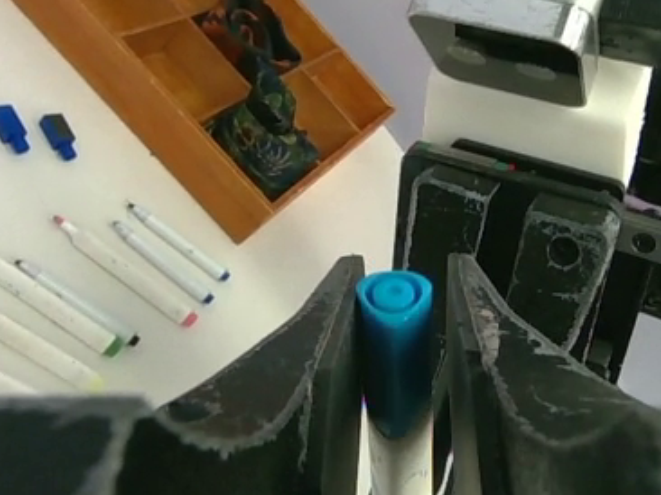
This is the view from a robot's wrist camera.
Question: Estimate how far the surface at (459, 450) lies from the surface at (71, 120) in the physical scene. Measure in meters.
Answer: around 0.486 meters

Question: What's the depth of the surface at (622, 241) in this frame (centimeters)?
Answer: around 17.9 centimeters

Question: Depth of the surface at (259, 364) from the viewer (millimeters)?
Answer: around 92 millimeters

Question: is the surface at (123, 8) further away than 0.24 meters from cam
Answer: yes

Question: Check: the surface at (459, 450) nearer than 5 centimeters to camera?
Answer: no

